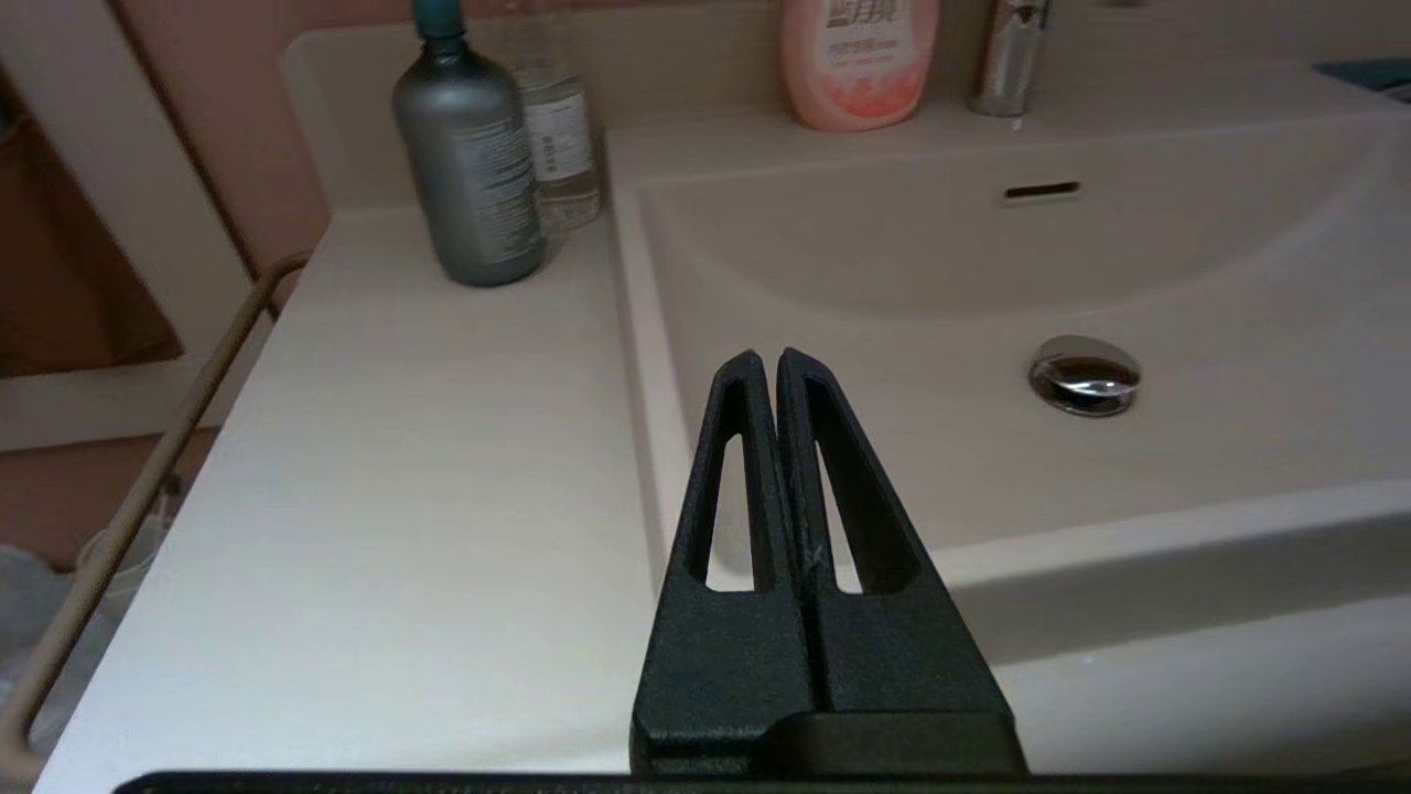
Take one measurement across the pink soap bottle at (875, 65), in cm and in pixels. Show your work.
Real size ≈ 10.8 cm
Edges: (783, 65), (928, 65)
Apparent size = 928 - 783 = 145 px
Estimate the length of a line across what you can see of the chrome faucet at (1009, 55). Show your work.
Real size ≈ 3.9 cm
Edges: (984, 49), (1038, 62)
Apparent size = √((1038 - 984)² + (62 - 49)²) = 56 px
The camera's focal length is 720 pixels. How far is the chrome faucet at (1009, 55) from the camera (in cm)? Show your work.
Depth = focal length × real size / apparent size = 720 × 3.9 / 56 = 50.1 cm
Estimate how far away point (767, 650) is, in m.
0.076
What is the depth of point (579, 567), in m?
0.308
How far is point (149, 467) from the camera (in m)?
0.381
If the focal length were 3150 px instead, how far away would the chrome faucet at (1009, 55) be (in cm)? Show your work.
Depth = focal length × real size / apparent size = 3150 × 3.9 / 56 = 219.4 cm
